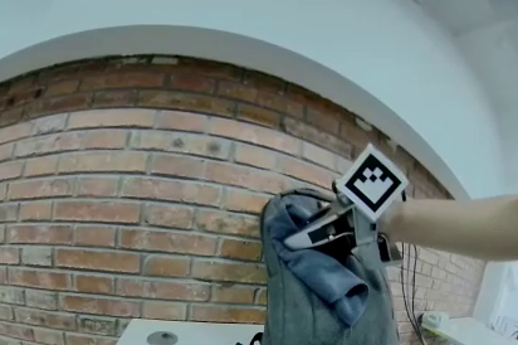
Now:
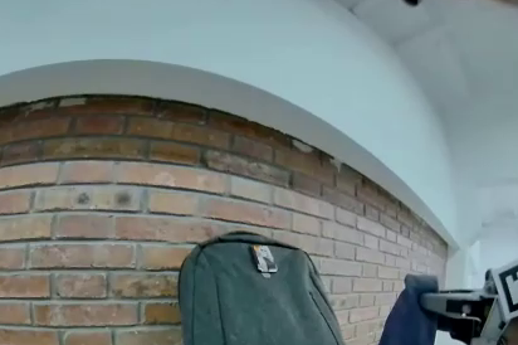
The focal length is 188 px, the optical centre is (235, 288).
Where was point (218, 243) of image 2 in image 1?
[294, 195]
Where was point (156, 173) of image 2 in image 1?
[242, 130]
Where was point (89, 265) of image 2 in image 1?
[179, 199]
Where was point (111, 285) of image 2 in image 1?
[196, 218]
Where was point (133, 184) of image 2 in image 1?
[223, 137]
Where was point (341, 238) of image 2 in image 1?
hidden
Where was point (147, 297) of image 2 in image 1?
[226, 234]
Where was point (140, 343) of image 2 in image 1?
[213, 273]
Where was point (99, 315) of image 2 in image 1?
[182, 243]
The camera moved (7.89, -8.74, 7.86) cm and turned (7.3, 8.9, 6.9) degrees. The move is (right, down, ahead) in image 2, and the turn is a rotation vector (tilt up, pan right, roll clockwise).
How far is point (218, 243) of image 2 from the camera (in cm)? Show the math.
Same point in image 1: (294, 195)
Lens distortion: too large to triangulate
Depth by eye ≈ 35.5 cm
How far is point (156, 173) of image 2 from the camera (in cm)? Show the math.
Same point in image 1: (242, 130)
Lens distortion: too large to triangulate
Depth by eye ≈ 34.6 cm
